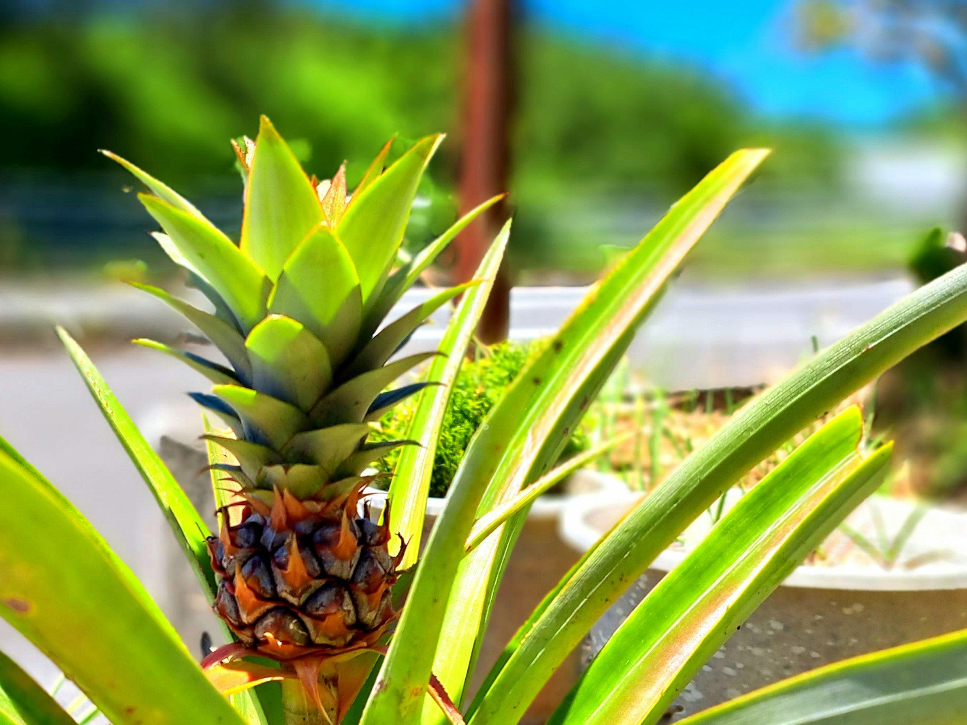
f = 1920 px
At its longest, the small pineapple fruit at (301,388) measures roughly 16.9 cm.
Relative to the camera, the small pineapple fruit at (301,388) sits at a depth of 59.3 cm.
